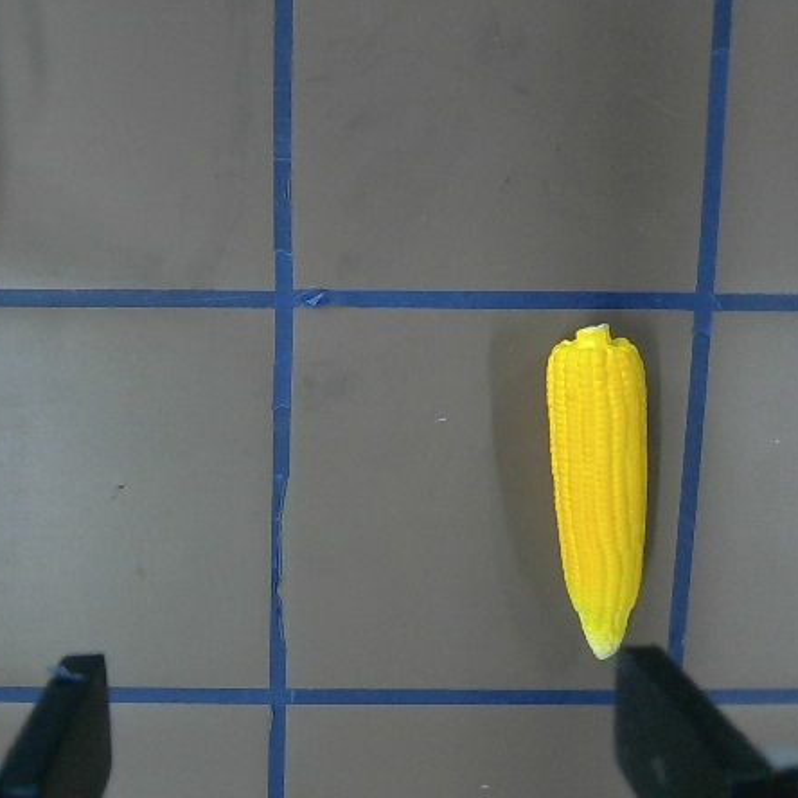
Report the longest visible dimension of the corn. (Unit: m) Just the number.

0.183

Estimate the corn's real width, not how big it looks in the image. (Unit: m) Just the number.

0.046

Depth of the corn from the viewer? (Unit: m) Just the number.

0.428

